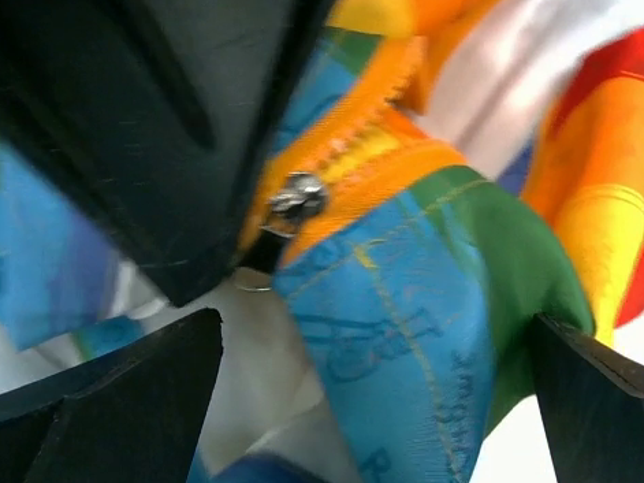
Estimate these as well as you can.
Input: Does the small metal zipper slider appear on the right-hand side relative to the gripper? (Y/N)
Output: N.
